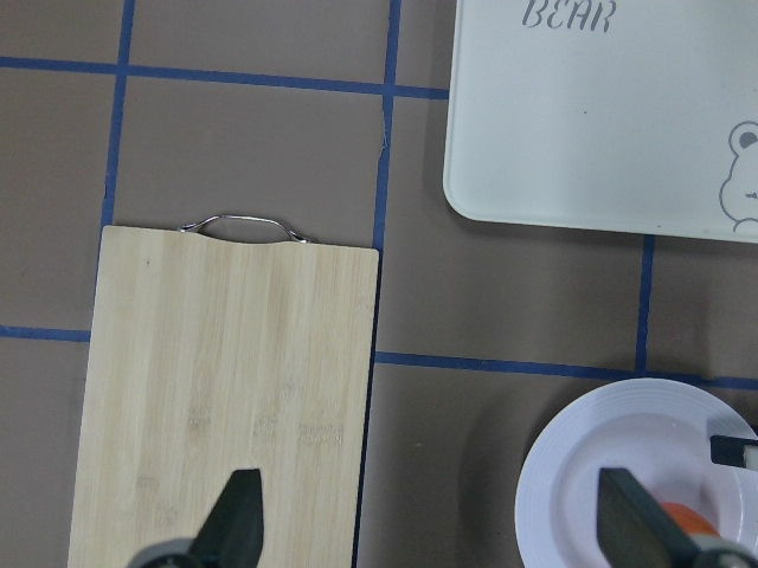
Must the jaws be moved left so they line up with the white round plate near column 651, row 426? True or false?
False
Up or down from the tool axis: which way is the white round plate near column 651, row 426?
Down
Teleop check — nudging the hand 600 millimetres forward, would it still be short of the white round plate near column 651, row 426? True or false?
False
